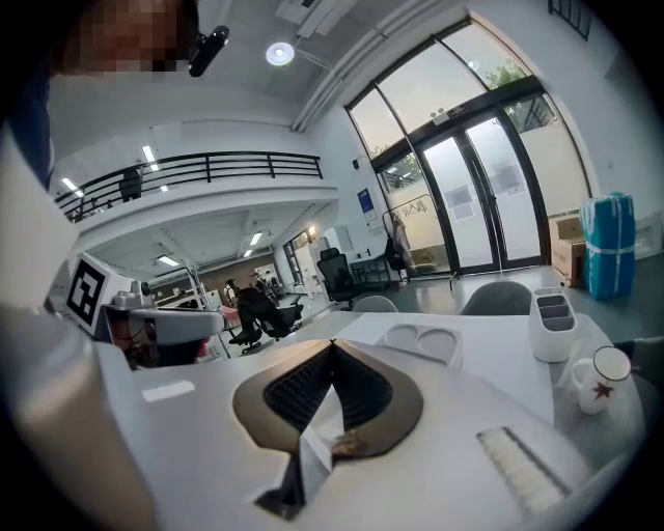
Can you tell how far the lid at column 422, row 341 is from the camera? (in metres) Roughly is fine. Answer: Roughly 0.3 m.
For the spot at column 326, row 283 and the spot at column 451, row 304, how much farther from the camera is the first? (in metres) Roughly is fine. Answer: Roughly 0.7 m.
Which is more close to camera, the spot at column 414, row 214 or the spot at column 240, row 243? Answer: The spot at column 414, row 214.
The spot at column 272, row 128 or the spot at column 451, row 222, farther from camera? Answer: The spot at column 272, row 128.
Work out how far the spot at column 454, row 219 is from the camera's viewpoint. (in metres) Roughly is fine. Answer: Roughly 2.1 m.
